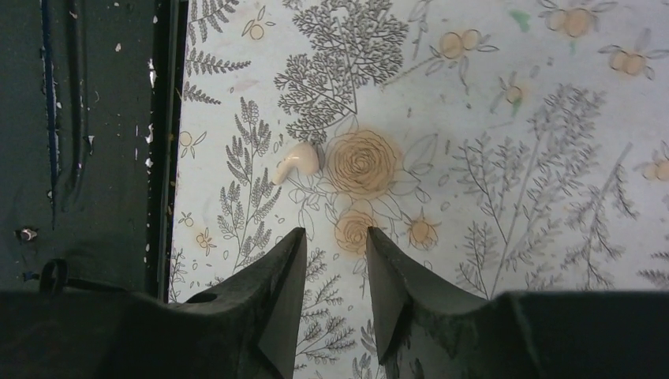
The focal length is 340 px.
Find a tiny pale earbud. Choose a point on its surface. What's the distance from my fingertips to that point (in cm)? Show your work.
Where the fingertips would meet: at (335, 235), depth ≈ 14.9 cm
Tiny pale earbud: at (300, 158), depth ≈ 19.4 cm
Ahead = object depth - fingertip depth = 19.4 - 14.9 = 4.5 cm
Right of the fingertips ≈ -2.0 cm
Down from the fingertips ≈ -3.8 cm
Straight-line distance = √(ahead² + right² + down²) = √(4.5² + (-2.0)² + (-3.8)²) = 6.2 cm
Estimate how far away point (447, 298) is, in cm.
7.3
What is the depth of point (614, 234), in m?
0.195
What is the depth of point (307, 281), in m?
0.219
